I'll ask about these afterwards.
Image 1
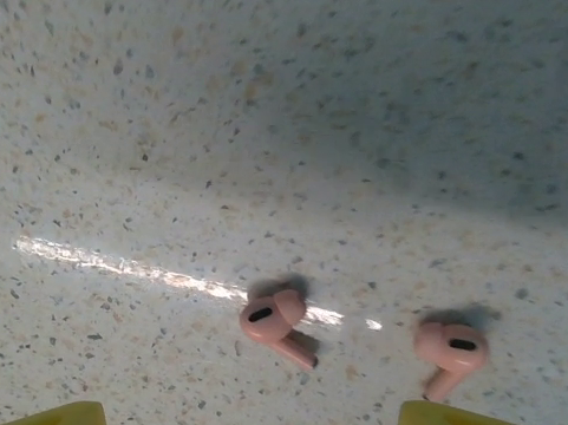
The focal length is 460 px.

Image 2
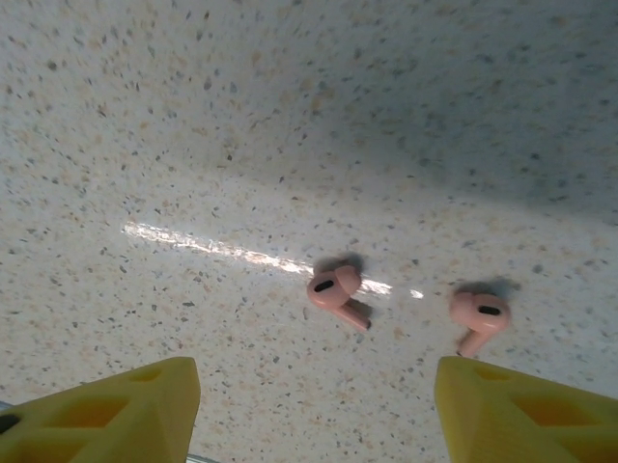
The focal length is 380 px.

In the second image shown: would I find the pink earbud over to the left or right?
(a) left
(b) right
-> b
